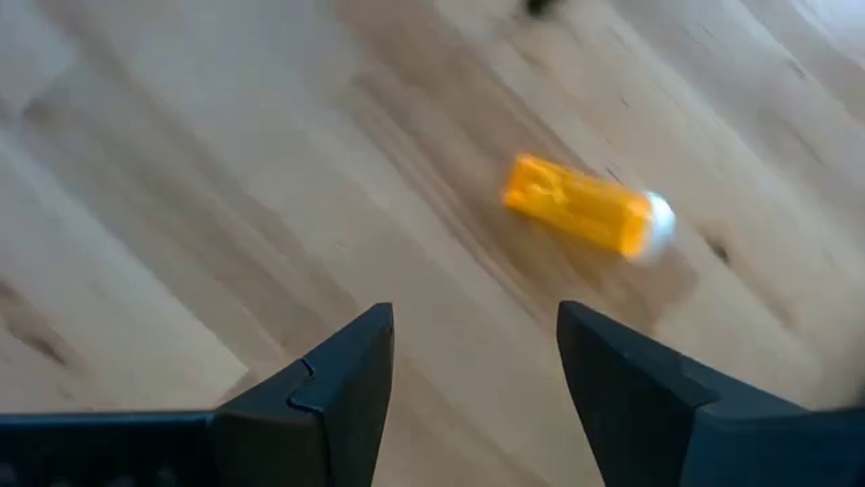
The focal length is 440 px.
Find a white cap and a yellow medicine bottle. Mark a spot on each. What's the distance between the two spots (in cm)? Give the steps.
White cap: pixel (662, 230), depth ~ 19.1 cm
Yellow medicine bottle: pixel (623, 218), depth ~ 17.8 cm
Difference in the image plane ~ 2.3 cm
Depth difference = 19.1 - 17.8 = 1.3 cm
Total distance = sqrt(difference in the image plane**2 + depth difference**2) = sqrt(2.3**2 + 1.3**2) = 2.6 cm
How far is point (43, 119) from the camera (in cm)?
18.5
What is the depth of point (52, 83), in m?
0.185
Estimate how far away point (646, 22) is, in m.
0.197
